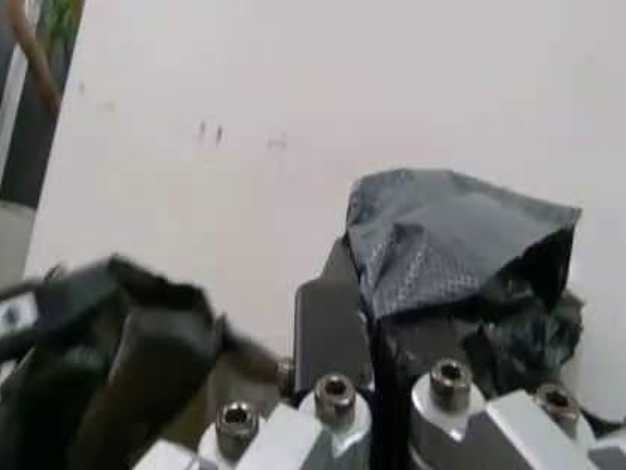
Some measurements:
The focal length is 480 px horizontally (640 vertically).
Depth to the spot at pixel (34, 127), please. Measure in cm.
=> 124.1 cm
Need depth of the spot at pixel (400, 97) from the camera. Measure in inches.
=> 22.6 in
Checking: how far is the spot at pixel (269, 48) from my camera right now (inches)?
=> 25.9 in
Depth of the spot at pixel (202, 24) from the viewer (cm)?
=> 70.8 cm
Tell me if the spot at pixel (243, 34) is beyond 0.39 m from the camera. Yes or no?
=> yes
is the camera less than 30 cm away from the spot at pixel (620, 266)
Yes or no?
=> no
